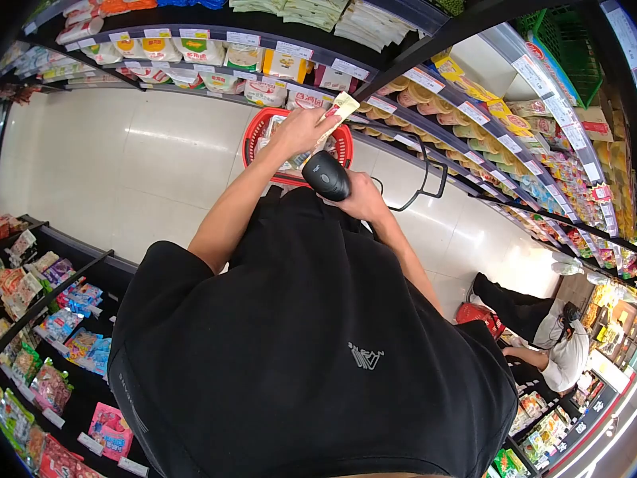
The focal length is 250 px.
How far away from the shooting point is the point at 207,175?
4.234 ft

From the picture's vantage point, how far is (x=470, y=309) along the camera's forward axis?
64.94 inches

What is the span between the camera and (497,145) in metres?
0.606

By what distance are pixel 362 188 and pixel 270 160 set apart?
163 mm

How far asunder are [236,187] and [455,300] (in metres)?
1.973

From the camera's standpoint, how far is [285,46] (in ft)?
1.511

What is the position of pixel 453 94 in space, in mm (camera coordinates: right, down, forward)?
(311, -340, 435)

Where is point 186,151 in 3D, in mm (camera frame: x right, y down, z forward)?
(-713, -470, 1126)

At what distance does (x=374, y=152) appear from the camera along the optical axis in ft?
4.359

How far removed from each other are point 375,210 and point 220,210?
261 millimetres

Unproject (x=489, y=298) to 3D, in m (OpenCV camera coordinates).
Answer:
(1.323, 0.459, 1.528)

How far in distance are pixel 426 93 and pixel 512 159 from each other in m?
0.427

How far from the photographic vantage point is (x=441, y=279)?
1.700 m

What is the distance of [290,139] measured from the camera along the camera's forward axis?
0.380 meters

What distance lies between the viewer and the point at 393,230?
421 millimetres

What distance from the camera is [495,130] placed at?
0.480 metres
